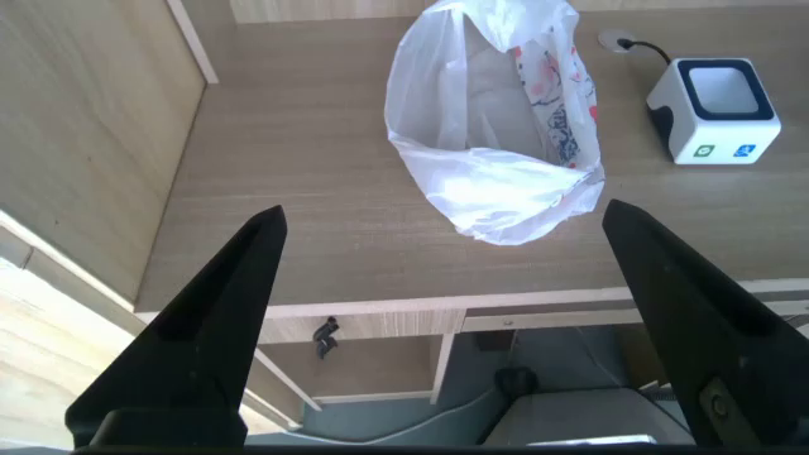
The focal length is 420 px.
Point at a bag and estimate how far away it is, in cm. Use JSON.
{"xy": [489, 100], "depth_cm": 52.9}
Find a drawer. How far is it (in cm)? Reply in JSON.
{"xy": [436, 321], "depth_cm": 48.5}
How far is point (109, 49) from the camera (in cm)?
37.1
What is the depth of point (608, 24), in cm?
63.7
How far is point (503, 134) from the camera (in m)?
0.499
